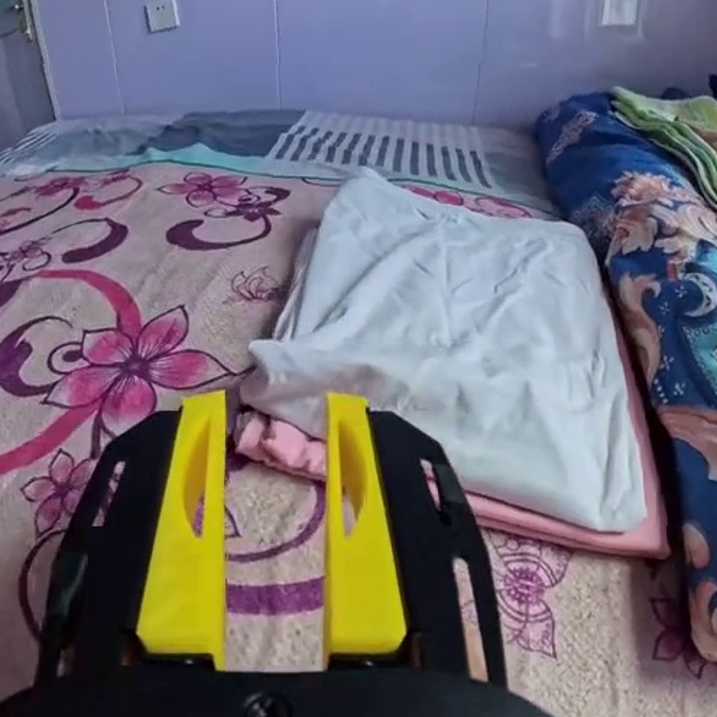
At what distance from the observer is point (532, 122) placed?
1131 millimetres

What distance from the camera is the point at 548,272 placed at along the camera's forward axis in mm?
448

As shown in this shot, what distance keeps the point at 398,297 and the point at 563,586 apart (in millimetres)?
274

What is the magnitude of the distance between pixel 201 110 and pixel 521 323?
134.4 centimetres

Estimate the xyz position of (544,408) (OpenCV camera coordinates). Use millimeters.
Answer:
(144, 35, 300)

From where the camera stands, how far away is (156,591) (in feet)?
0.19

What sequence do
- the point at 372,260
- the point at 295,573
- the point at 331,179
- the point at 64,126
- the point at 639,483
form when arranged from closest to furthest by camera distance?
the point at 295,573 → the point at 639,483 → the point at 372,260 → the point at 331,179 → the point at 64,126

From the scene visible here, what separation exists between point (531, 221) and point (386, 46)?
36.70 inches

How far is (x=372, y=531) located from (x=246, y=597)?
181mm

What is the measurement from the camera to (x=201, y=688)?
0.04m

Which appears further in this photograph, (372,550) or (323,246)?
(323,246)

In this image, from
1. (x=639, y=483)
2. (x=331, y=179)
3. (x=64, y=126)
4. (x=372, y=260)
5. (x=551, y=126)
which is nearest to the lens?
(x=639, y=483)

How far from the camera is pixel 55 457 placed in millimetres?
246

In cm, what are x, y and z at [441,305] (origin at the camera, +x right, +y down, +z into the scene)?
(7.8, -4.9, 38.0)

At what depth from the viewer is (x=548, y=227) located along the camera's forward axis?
508 millimetres

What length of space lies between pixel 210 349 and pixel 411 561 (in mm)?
315

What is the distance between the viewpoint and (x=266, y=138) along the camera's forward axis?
910 mm

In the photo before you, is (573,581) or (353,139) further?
(353,139)

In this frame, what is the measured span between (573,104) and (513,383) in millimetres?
922

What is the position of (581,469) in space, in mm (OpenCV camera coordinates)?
(161, 73, 264)

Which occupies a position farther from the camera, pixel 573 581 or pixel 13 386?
pixel 13 386

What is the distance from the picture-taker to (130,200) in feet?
1.89

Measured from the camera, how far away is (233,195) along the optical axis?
2.023 ft
